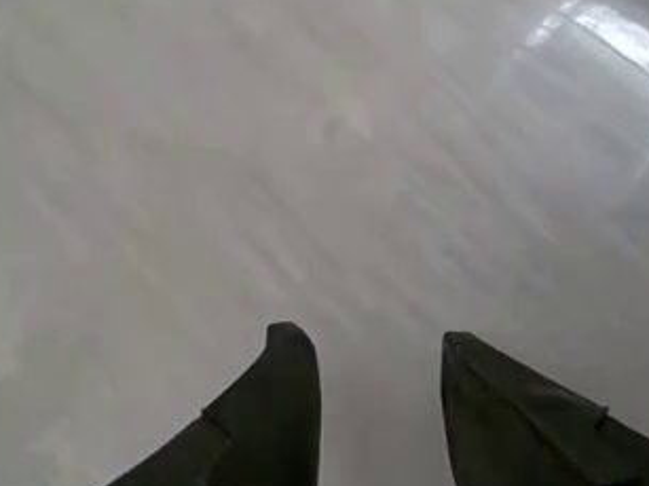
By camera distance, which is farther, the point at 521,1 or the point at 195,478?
the point at 521,1

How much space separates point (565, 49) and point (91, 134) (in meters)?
0.107

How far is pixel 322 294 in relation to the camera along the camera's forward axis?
0.138 meters

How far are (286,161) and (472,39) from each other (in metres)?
0.044

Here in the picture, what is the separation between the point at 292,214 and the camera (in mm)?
141

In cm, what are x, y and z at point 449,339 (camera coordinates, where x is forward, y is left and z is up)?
(10.7, -2.0, -1.5)

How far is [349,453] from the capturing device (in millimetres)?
135

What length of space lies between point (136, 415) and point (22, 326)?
39 millimetres

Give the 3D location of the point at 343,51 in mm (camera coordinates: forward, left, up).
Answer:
(139, -4, 39)

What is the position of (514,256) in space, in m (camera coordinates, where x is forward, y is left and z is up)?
(0.125, -0.035, -0.002)

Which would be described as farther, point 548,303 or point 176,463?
point 548,303

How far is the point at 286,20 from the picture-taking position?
0.144 metres

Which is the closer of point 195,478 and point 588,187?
point 195,478

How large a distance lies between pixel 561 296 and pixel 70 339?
0.111 metres

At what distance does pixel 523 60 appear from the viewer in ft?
0.414

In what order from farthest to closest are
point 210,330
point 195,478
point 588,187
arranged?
point 210,330 > point 588,187 > point 195,478

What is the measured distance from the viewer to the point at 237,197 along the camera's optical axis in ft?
0.480

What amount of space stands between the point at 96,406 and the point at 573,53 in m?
0.127

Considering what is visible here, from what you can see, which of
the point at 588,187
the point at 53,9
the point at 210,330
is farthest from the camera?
the point at 53,9

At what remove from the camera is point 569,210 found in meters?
0.122

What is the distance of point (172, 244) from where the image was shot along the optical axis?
152 mm

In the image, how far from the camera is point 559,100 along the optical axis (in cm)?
12.3

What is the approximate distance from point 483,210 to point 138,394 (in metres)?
0.086
